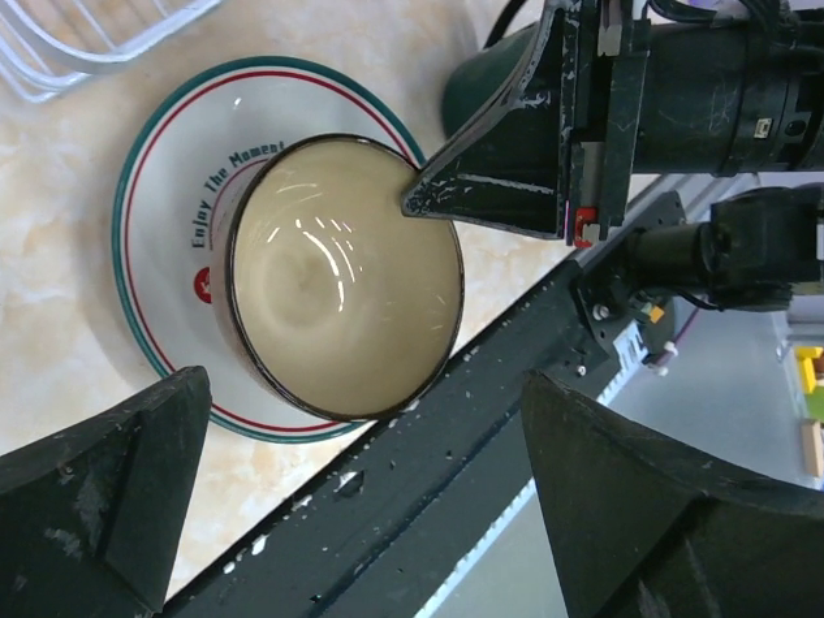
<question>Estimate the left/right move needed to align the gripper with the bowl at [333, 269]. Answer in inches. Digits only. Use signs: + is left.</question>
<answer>+0.6</answer>
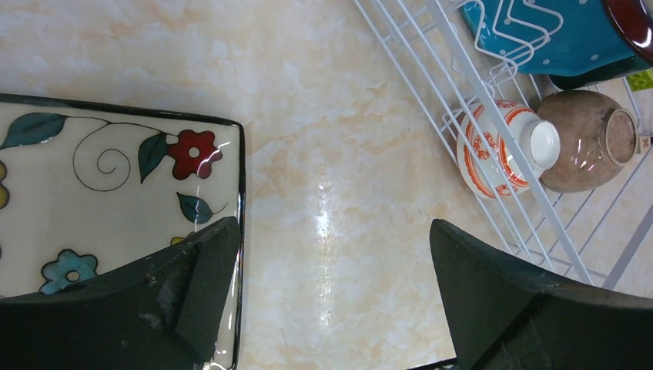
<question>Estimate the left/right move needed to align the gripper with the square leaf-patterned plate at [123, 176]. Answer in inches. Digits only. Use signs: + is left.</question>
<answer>+6.2</answer>
